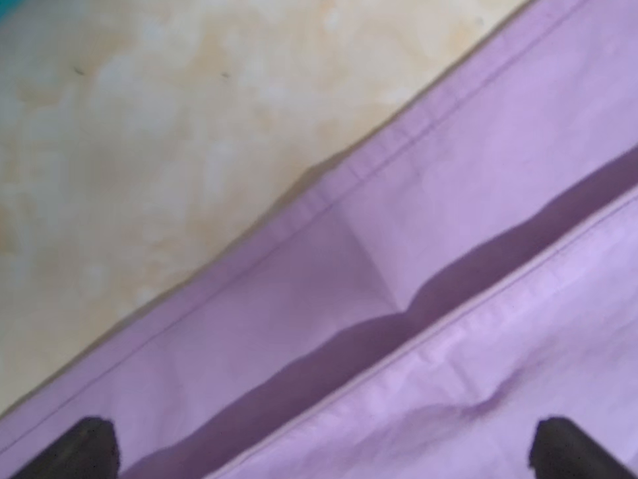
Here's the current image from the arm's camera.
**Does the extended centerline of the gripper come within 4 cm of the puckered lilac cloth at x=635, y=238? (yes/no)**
No

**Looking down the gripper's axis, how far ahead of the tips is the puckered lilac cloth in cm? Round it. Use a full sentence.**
The approach-axis offset between the TCP and the puckered lilac cloth is 6 cm.

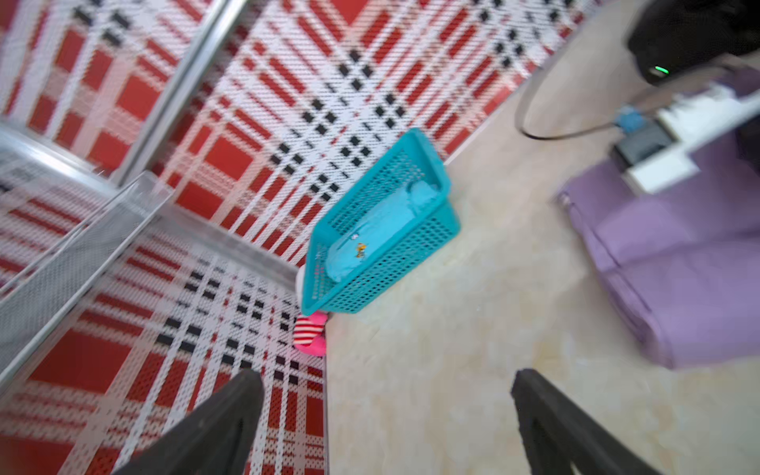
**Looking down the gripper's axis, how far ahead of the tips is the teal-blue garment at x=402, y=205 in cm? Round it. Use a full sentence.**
The approach-axis offset between the TCP and the teal-blue garment is 38 cm.

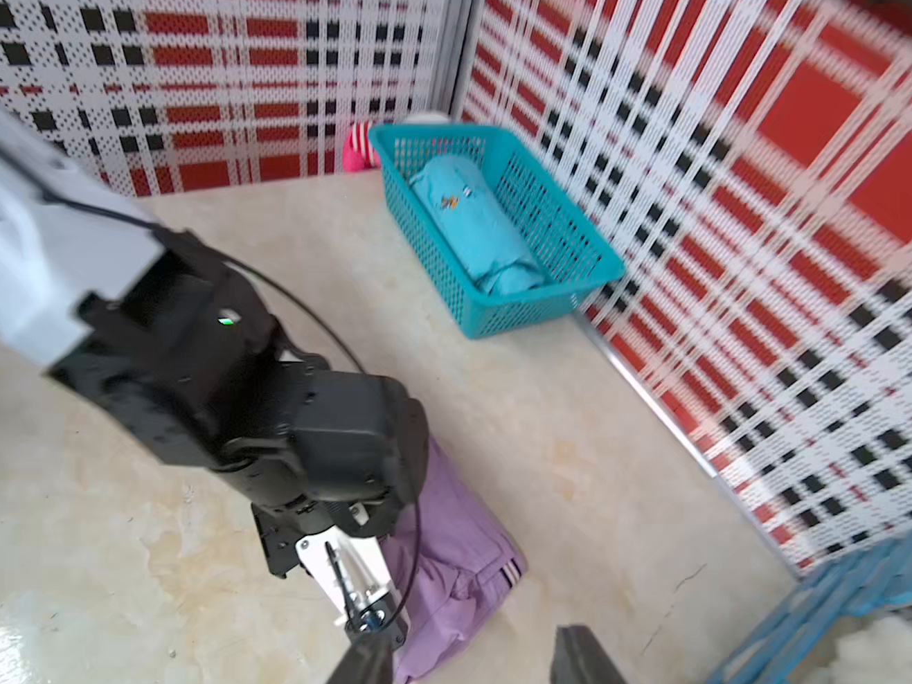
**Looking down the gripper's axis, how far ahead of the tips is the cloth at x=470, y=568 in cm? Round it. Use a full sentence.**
The approach-axis offset between the TCP and the cloth at x=470, y=568 is 28 cm.

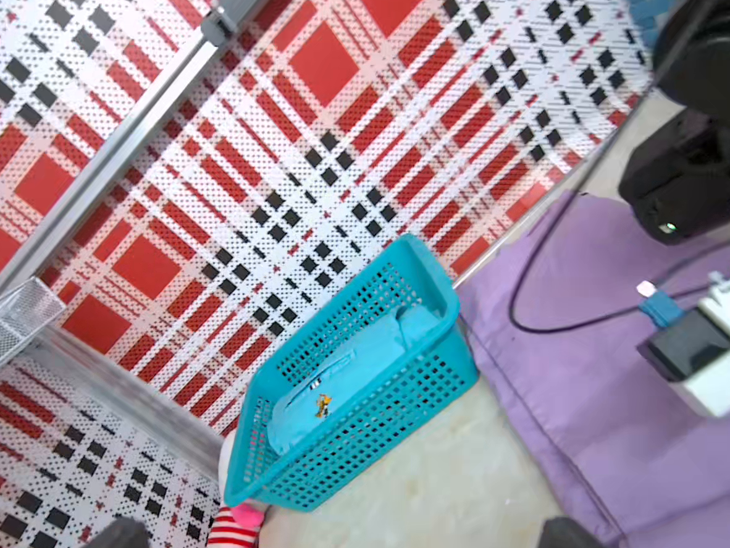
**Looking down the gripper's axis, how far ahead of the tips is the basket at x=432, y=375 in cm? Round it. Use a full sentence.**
The approach-axis offset between the TCP and the basket at x=432, y=375 is 30 cm.

